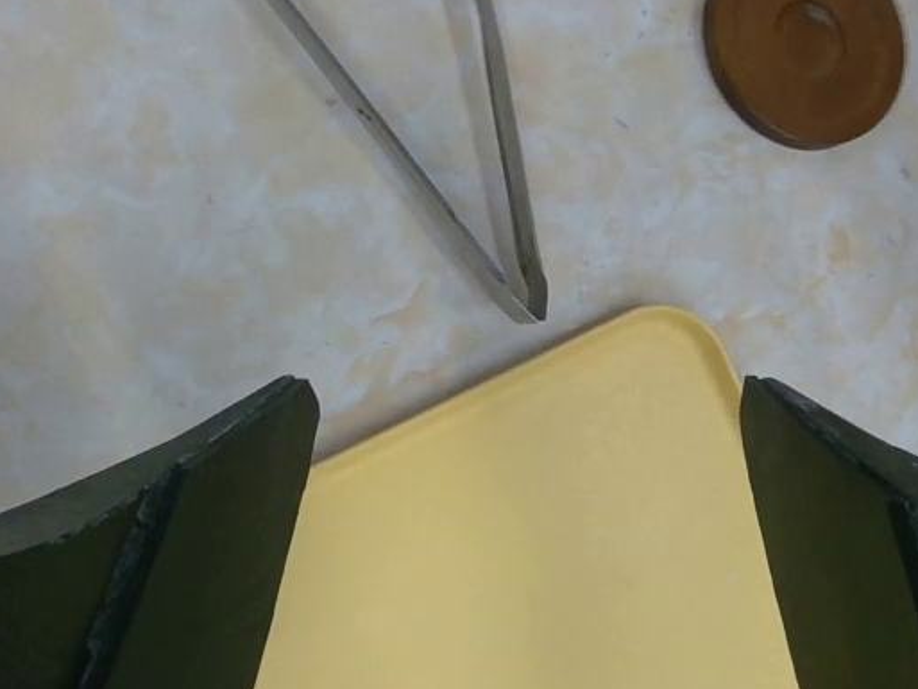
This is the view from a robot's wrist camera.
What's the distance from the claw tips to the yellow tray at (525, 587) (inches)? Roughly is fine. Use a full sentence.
Right now, the yellow tray is 8 inches from the gripper tips.

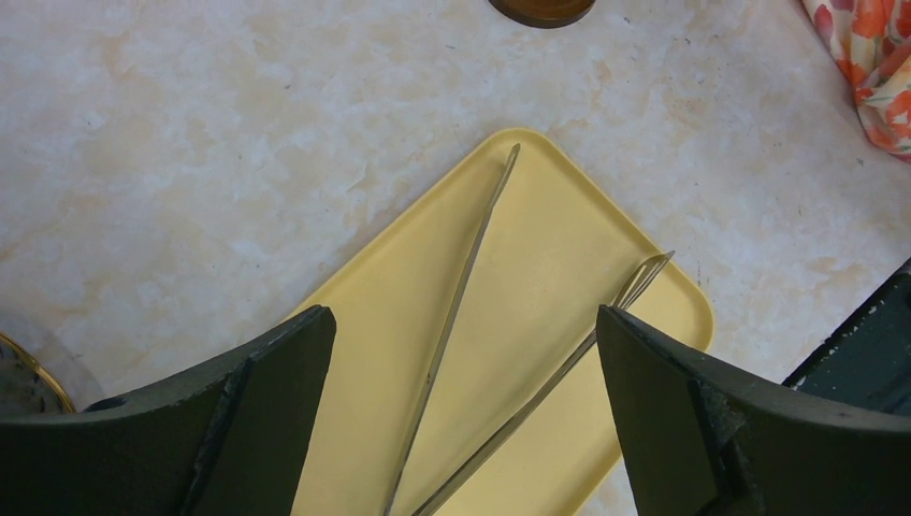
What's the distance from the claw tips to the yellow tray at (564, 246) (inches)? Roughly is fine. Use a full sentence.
Right now, the yellow tray is 8 inches from the gripper tips.

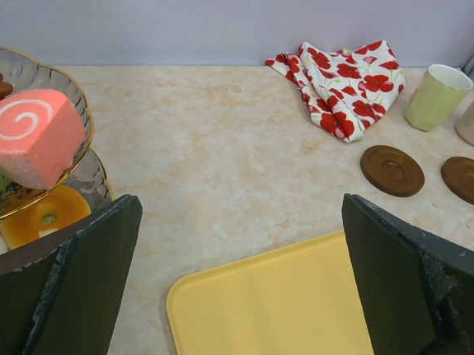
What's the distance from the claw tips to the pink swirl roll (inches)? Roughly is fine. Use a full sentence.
Right now, the pink swirl roll is 6 inches from the gripper tips.

